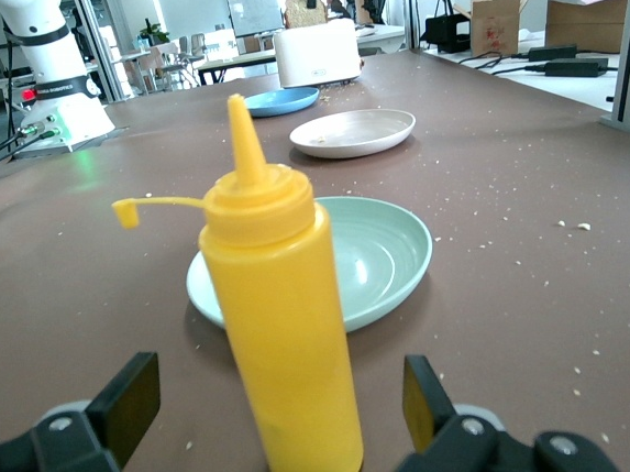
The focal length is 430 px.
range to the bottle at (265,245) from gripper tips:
6 cm.
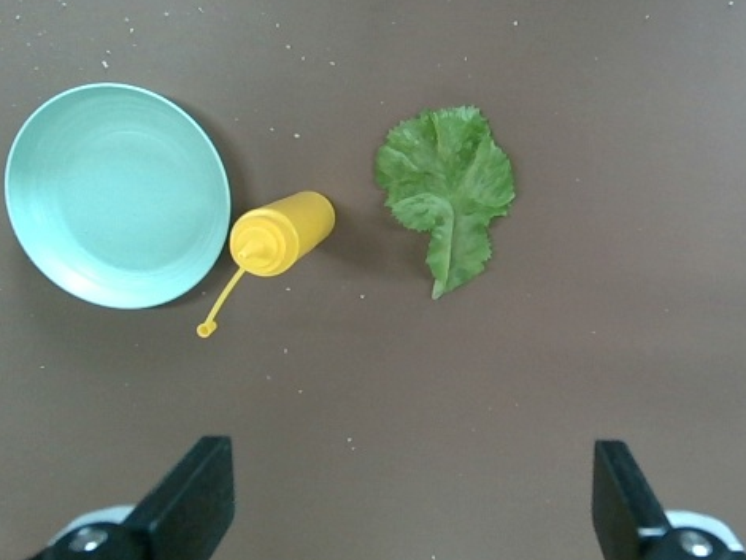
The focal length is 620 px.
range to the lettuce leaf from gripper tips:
40 cm.
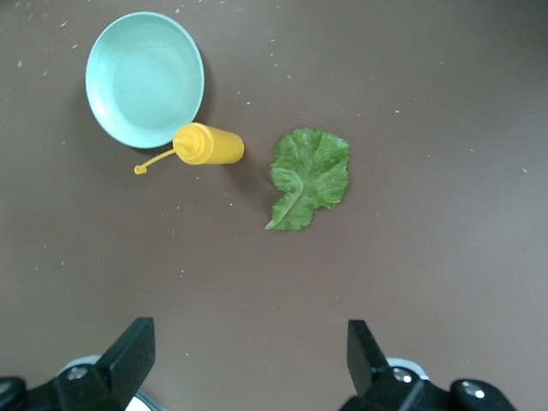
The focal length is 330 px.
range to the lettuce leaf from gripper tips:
35 cm.
